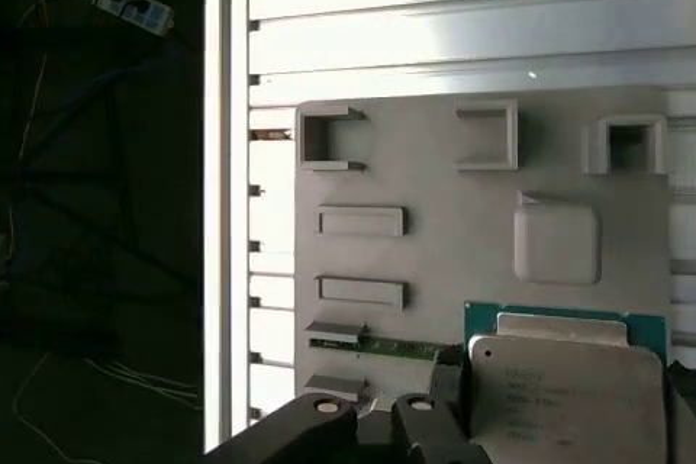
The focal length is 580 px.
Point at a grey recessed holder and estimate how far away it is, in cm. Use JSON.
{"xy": [313, 139], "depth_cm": 33.5}
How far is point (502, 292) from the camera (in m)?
0.31
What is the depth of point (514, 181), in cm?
31.4
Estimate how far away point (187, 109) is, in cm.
124.9
